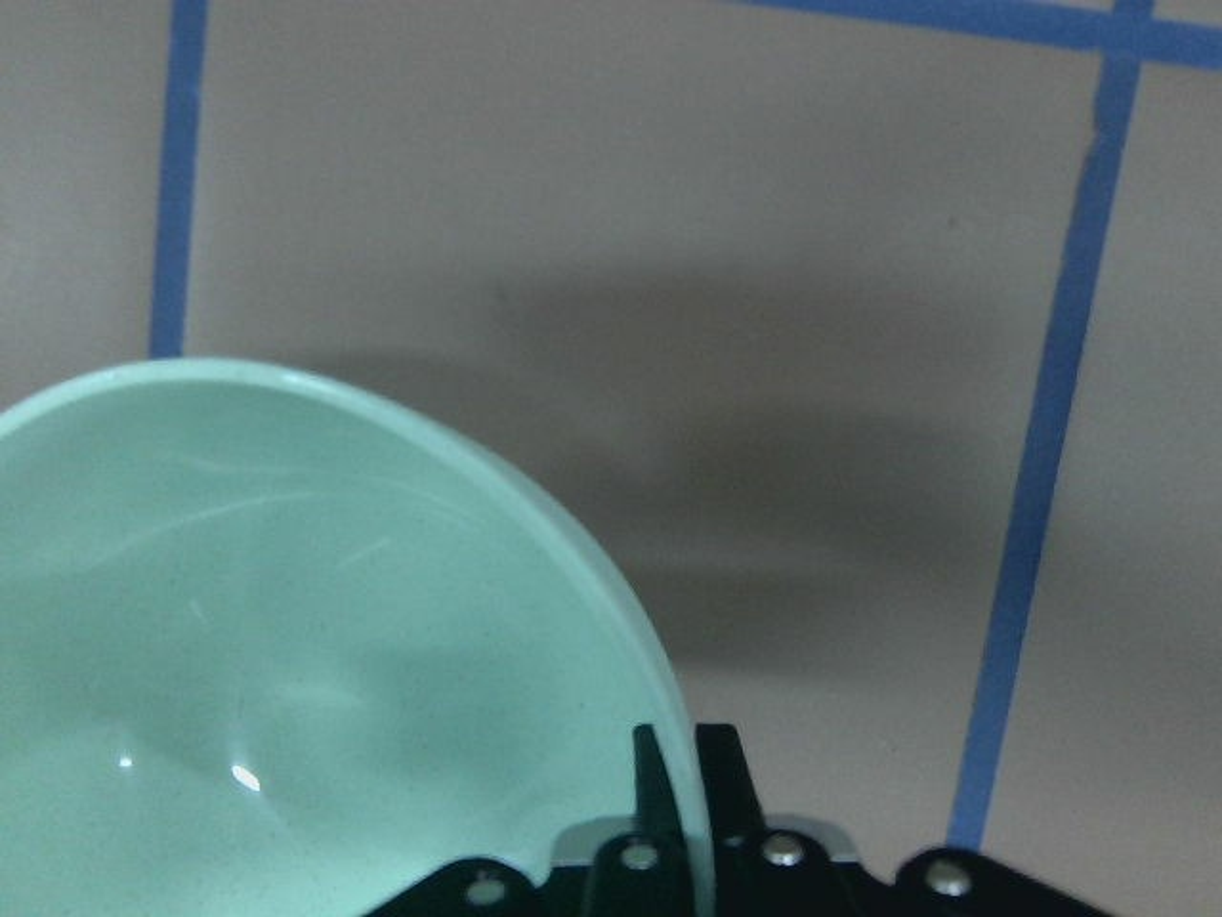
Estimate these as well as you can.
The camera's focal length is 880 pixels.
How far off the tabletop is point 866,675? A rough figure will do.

0 centimetres

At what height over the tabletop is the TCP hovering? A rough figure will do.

9 centimetres

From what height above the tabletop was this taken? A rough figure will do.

24 centimetres

